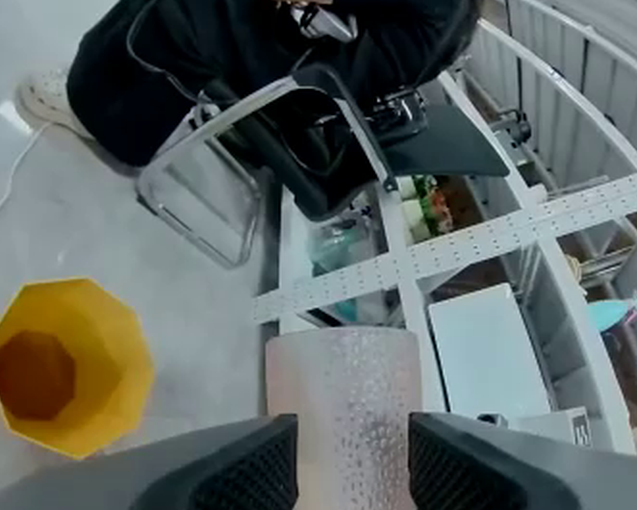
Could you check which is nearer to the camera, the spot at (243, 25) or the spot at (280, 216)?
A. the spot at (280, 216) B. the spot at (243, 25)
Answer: B
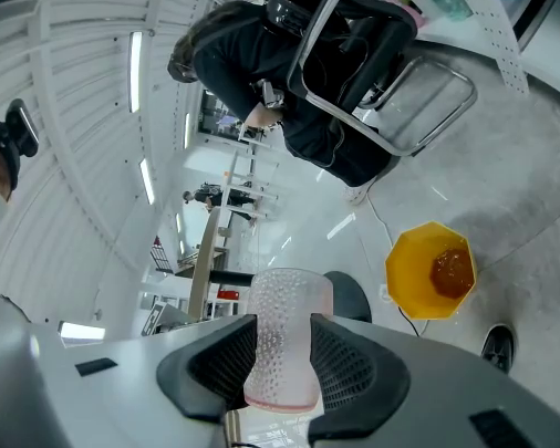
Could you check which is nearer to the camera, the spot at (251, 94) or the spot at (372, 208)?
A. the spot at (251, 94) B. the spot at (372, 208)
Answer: A
